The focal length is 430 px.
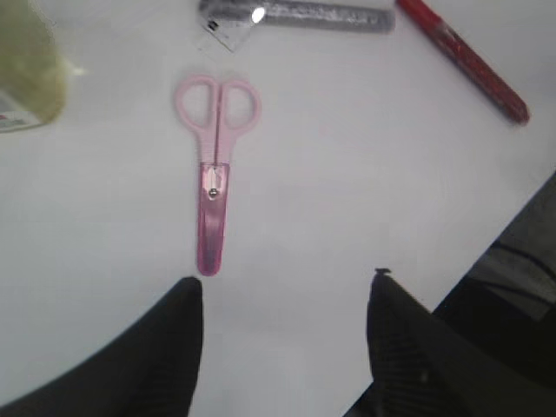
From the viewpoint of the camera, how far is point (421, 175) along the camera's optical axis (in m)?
0.29

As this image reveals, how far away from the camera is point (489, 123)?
30.2cm

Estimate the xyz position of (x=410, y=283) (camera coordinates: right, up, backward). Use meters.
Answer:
(0.089, -0.060, -0.288)

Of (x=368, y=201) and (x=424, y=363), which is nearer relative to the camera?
(x=424, y=363)

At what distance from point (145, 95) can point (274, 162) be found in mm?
87

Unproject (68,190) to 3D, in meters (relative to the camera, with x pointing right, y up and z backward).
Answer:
(-0.120, 0.002, -0.247)

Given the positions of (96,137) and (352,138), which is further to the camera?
(352,138)

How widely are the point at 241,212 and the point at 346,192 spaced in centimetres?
7.0

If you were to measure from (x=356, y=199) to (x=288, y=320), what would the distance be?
89 millimetres

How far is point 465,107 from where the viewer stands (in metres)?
0.30

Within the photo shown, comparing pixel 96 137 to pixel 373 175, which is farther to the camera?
pixel 373 175

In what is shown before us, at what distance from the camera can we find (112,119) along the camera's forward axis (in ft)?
0.83

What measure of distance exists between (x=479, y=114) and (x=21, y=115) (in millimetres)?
282

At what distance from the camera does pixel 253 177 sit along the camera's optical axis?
10.54 inches

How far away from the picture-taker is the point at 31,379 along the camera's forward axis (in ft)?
0.79

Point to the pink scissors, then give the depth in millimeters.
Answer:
(215, 166), 261 millimeters

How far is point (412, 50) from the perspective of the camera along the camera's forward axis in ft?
0.95

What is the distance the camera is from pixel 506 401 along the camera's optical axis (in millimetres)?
64
